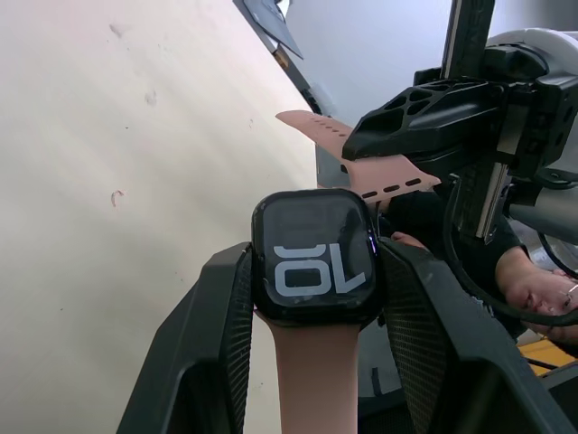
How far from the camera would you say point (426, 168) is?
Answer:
4.6 inches
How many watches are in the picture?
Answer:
There is one watch.
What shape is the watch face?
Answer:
The watch face is a square with rounded corners.
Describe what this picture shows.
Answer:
A black gripper holds a smartwatch with a pinkish strap over a pale, marked surface, while another black gripper touches the strap and a person is partly visible in the background.
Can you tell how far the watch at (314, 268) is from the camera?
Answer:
3.6 inches
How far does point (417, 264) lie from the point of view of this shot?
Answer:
3.0 inches
